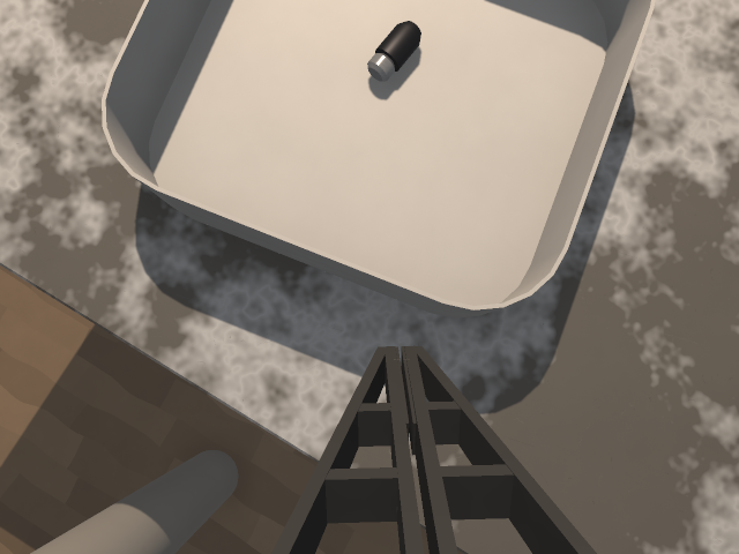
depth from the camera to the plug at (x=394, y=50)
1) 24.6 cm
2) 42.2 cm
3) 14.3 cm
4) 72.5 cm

2

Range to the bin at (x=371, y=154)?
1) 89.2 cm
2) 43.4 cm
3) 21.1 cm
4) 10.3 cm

2

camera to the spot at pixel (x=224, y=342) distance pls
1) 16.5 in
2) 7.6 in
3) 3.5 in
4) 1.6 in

1

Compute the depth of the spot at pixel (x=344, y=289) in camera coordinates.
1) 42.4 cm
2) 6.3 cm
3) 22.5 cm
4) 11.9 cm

1

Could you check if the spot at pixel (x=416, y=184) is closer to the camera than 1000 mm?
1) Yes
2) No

1

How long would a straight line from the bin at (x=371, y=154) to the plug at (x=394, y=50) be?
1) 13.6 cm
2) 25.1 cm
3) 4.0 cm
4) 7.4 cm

4

